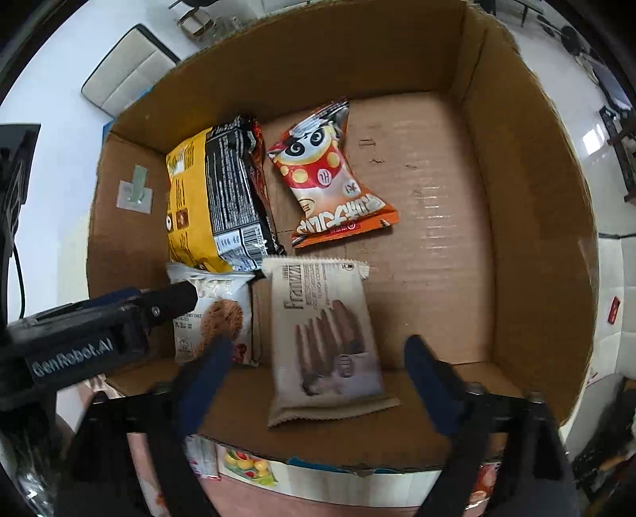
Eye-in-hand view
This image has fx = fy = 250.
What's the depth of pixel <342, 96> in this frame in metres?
about 0.169 m

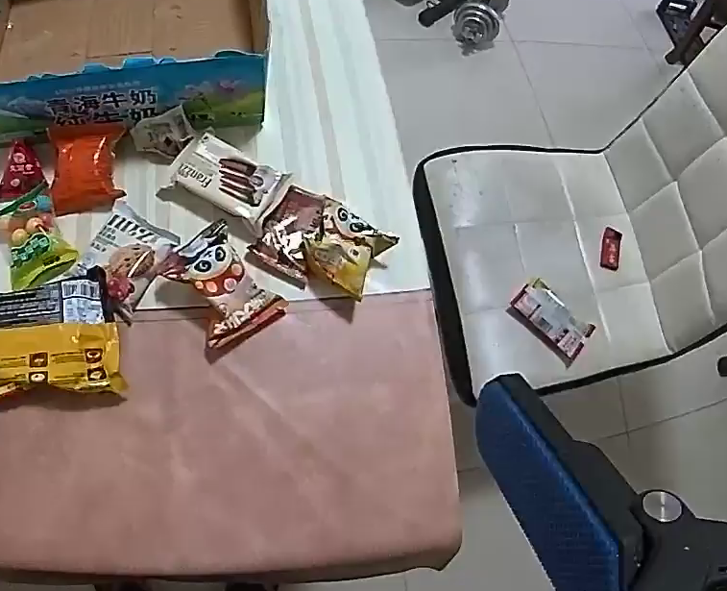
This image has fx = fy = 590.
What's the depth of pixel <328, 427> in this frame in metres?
about 0.513 m

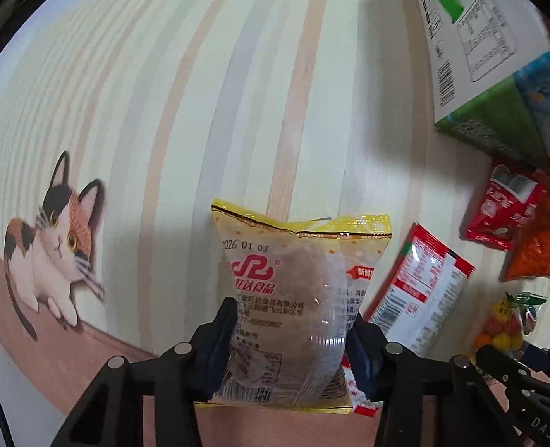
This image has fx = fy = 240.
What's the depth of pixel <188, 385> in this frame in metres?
about 0.060 m

